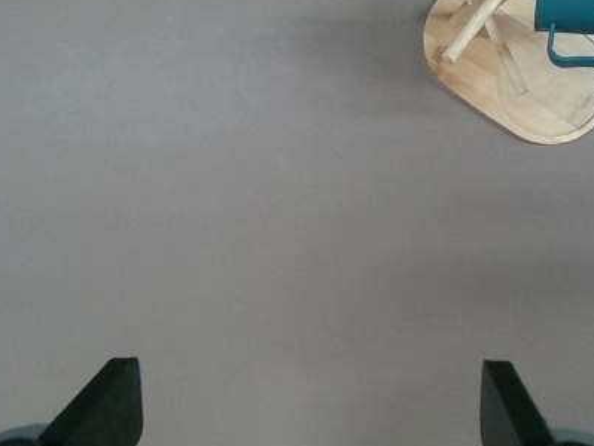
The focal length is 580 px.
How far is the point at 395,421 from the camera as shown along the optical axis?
0.676 metres

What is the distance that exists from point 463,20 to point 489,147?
0.494 ft

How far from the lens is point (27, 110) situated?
656 mm

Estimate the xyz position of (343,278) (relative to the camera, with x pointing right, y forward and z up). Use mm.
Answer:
(53, 654, -62)

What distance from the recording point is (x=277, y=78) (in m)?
0.625

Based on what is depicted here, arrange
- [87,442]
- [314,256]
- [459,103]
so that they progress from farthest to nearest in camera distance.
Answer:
[314,256] > [459,103] > [87,442]

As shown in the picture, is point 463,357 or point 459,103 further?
point 463,357

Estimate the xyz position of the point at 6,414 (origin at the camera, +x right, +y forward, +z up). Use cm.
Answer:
(-33.5, 71.7, -22.0)

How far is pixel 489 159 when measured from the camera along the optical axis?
24.31 inches

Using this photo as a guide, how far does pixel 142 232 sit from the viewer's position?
667mm

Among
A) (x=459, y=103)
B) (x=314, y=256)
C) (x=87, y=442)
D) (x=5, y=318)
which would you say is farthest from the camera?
(x=5, y=318)

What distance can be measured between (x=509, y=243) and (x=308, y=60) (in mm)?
301

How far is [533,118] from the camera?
596mm

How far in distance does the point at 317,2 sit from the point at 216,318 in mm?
371

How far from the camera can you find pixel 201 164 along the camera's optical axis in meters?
0.648

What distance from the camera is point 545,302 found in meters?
0.637

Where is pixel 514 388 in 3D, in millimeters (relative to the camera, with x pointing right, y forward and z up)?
(50, 132, -38)

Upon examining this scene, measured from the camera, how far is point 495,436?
138 millimetres

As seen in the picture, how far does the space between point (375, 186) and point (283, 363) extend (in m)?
0.228

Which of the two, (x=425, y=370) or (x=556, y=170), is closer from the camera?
(x=556, y=170)

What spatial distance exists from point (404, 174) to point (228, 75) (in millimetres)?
222

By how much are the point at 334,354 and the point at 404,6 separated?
0.396 m

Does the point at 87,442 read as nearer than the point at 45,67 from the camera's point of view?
Yes
